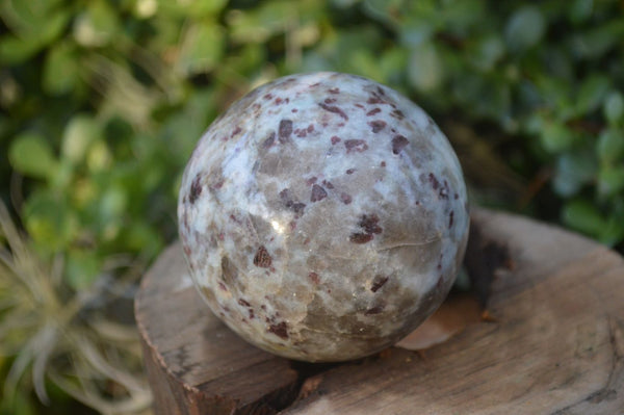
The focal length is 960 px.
open gripper how much for the polished stone sphere? I need it in meters. Tell me briefly.
0.100 m, roughly.
Estimate how far from the lens the polished stone sphere is. I need it in meters. Answer in a sentence.
It's about 0.327 m away.
